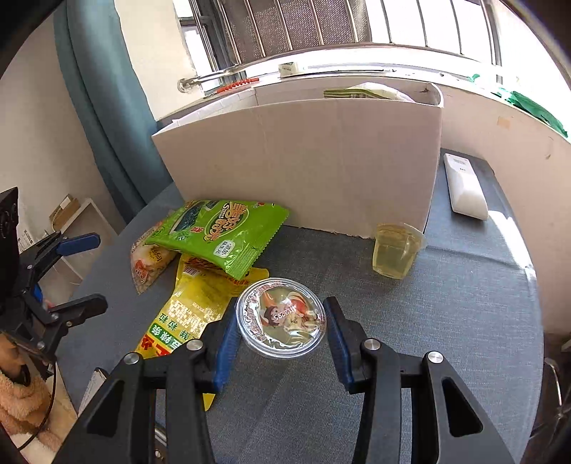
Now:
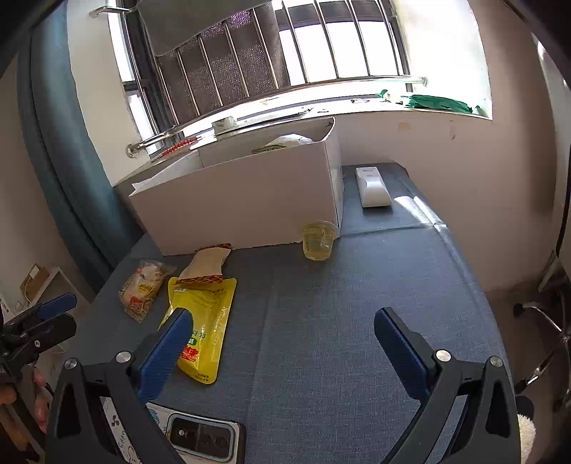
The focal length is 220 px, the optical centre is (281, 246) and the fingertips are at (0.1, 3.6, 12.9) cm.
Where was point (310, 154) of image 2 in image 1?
[418, 117]
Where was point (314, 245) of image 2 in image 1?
[390, 255]
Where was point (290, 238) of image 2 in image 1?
[354, 228]
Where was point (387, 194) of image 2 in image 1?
[484, 203]
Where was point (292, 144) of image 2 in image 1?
[389, 97]
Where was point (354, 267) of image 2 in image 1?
[430, 304]
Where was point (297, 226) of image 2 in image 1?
[371, 217]
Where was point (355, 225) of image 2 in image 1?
[439, 234]
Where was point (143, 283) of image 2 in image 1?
[156, 247]
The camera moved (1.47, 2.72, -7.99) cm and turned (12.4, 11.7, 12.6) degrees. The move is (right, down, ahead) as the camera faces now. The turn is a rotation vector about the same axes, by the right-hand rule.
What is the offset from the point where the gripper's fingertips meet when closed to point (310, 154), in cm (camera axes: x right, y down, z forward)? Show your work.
In image 1: (418, 117)
Lens distortion: too large to triangulate
Estimated depth ≈ 20.2 cm
Right of the camera ≈ 2.8 cm
Down from the camera ≈ -9.1 cm
Offset = (right, down, depth) - fingertips = (2.8, -9.1, 20.2) - (0.1, 3.6, 12.9) = (2.7, -12.7, 7.3) cm
Would the fingertips close on that exact spot? no
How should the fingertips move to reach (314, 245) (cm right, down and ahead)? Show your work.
In image 1: (390, 255)
Lens distortion: small
Corrected for the turn = (390, 255) rotated by (-12.4, -11.7, -12.6) degrees = (345, 283)
Disparity in y = 283 - 245 = 38 px
Pixels from centre = 283 - 246 = 37 px
Depth = (focal length × move down - pixels from centre × move ahead) / disparity = (220 × 2.72 - 37 × (-7.99)) / 38 = (598.4 - (-295.63)) / 38 = 894.03 / 38 = 23.5 cm
Right of the camera = (x - centre x) × depth / focal length = (314 - 281) × 23.5 / 220 = 3.5 cm
Down from the camera = (y - centre y) × depth / focal length = (245 - 246) × 23.5 / 220 = -0.1 cm
Offset = (right, down, depth) - fingertips = (3.5, -0.1, 23.5) - (0.1, 3.6, 12.9) = (3.4, -3.7, 10.6) cm
Would the fingertips close on that exact spot? no
